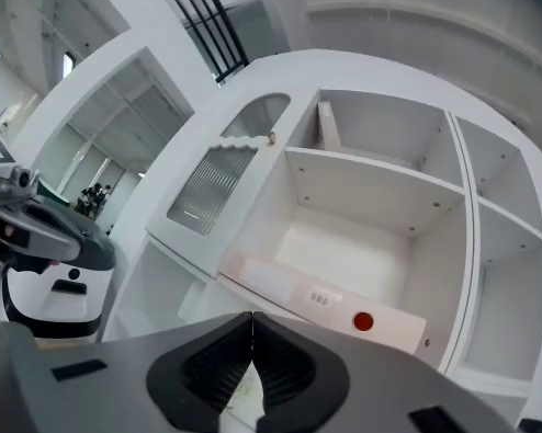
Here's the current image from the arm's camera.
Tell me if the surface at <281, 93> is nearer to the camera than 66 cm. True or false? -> true
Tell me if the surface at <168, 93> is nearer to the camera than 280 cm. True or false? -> true
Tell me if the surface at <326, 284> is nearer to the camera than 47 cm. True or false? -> true
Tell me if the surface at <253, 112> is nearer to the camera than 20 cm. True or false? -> false
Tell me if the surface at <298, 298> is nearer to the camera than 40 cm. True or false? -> true
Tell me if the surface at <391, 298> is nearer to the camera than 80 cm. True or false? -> true
